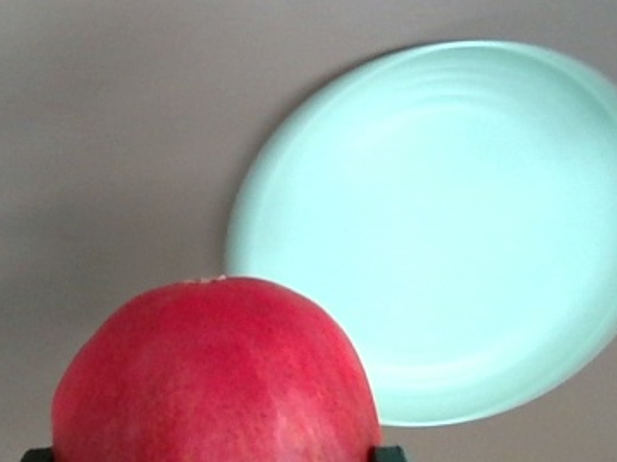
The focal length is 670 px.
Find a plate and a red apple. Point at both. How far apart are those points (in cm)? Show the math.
Plate: pixel (459, 198), depth: about 35.8 cm
Red apple: pixel (215, 421), depth: about 12.4 cm
Difference in the image plane: about 12.7 cm
Depth difference = 35.8 - 12.4 = 23.4 cm
Total distance = sqrt(difference in the image plane^2 + depth difference^2) = sqrt(12.7^2 + 23.4^2) = 26.6 cm
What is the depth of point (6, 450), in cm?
41.2
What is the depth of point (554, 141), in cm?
34.7
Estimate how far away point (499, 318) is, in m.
0.386
